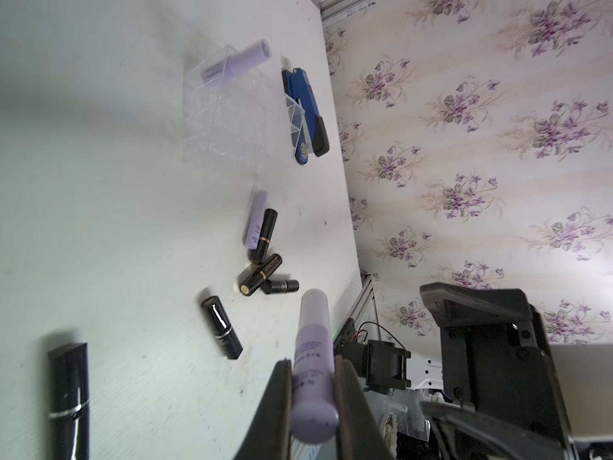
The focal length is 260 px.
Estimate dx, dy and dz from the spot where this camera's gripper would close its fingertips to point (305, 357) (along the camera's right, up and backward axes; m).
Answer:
(-0.004, 0.003, -0.005)

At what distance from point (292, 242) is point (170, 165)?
0.236 m

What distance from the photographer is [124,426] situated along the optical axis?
0.223 meters

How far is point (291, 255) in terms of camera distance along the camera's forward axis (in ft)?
1.498

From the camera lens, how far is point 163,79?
271 mm

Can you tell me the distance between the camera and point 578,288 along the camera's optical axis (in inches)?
24.40

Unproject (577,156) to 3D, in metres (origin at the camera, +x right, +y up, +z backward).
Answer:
(0.619, 0.157, -0.562)

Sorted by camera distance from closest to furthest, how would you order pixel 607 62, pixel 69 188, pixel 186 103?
pixel 69 188
pixel 186 103
pixel 607 62

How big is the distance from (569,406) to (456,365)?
0.207ft

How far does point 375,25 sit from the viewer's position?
67.2 centimetres

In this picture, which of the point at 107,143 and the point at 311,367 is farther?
the point at 107,143

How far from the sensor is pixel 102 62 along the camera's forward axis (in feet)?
0.736

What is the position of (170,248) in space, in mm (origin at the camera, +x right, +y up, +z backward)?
(-137, -18, -267)

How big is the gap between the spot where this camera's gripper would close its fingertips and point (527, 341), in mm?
167

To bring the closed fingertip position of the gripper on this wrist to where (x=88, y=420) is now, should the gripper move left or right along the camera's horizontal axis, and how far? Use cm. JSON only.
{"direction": "left", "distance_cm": 15.9}

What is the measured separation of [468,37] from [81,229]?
0.805 meters

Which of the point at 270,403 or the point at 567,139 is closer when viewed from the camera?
the point at 270,403

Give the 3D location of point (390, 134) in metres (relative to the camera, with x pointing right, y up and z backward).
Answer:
(0.240, 0.256, -0.725)

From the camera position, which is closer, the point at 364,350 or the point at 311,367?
the point at 311,367

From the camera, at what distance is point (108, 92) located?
0.746ft

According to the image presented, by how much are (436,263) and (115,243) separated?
30.34 inches

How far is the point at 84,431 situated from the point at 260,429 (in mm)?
208

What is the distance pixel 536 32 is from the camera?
0.540 meters

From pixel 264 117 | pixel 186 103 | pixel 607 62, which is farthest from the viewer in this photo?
pixel 607 62

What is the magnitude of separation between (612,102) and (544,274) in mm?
383

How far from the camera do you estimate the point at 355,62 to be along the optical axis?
717mm

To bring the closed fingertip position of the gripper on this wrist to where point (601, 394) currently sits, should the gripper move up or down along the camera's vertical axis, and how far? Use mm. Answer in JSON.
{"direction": "down", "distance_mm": 39}
